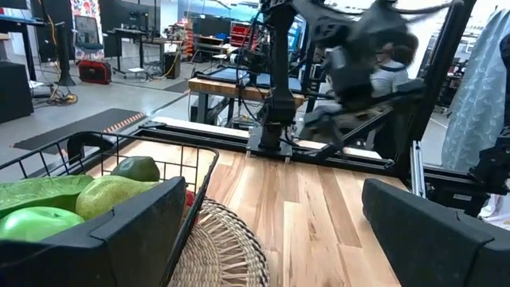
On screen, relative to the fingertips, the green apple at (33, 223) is lower.
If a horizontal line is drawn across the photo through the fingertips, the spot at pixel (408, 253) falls below it.
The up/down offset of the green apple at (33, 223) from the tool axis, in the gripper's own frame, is 8 centimeters down.
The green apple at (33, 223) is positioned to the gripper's left.
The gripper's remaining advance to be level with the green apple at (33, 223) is 8 centimeters.
